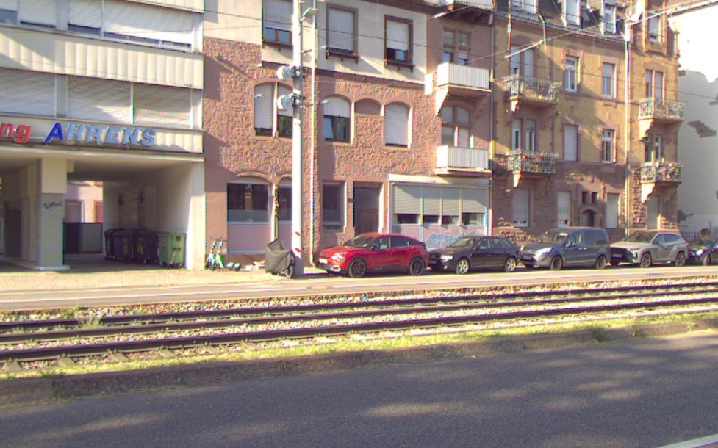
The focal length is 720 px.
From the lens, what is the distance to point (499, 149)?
35.4 m

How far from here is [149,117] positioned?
26080mm

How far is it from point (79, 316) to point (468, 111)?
2499 cm

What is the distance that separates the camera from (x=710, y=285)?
69.0ft

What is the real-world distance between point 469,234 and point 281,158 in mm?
8202

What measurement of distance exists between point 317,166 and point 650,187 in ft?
72.1

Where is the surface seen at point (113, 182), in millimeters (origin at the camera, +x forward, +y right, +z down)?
(35714, -12277, -1996)

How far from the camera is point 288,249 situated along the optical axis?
24.2m

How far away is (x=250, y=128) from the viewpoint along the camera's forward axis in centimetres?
2813

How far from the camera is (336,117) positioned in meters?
31.0

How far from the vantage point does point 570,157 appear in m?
38.3

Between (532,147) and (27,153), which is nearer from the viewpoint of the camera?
(27,153)

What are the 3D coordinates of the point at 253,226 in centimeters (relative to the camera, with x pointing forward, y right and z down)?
(2847, -420, 10)

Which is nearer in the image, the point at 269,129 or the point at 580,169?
the point at 269,129

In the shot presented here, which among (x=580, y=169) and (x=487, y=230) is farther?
(x=580, y=169)

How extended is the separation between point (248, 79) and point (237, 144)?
2.48 meters

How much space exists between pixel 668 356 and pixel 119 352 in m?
6.89

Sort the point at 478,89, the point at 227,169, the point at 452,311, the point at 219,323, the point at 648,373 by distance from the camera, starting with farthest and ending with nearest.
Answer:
the point at 478,89 > the point at 227,169 > the point at 452,311 > the point at 219,323 > the point at 648,373

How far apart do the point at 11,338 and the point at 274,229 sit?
60.8 ft

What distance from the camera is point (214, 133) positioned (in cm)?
2725

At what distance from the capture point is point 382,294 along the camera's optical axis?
1722 centimetres

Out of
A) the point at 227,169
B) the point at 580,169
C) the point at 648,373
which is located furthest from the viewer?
the point at 580,169

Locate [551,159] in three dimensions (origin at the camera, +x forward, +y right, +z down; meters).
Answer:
(37.57, 9.84, -3.19)
